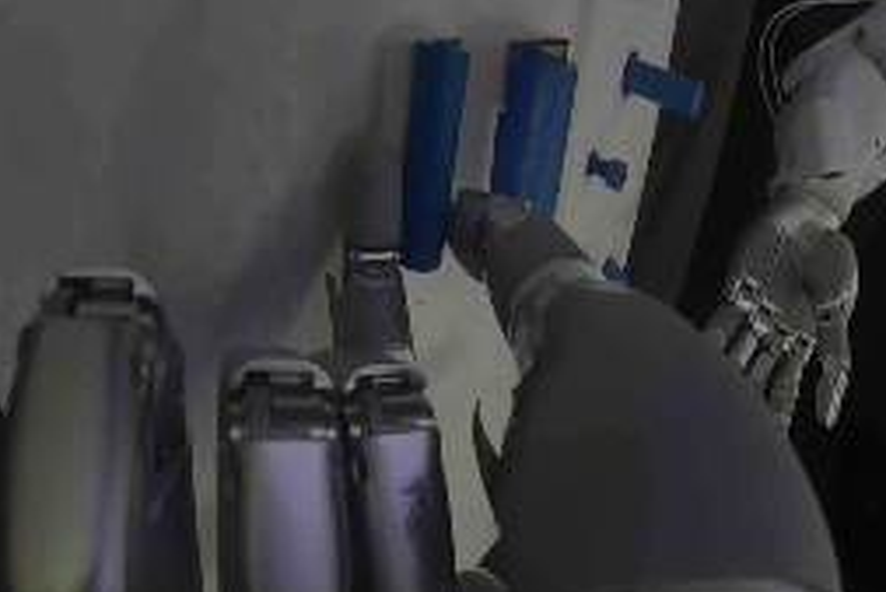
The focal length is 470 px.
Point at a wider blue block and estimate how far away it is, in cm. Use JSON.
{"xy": [530, 120], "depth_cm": 15.0}
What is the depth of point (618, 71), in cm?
24.2
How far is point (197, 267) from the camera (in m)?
0.107
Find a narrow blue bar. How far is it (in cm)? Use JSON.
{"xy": [435, 148], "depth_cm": 13.5}
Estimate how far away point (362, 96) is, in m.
0.129
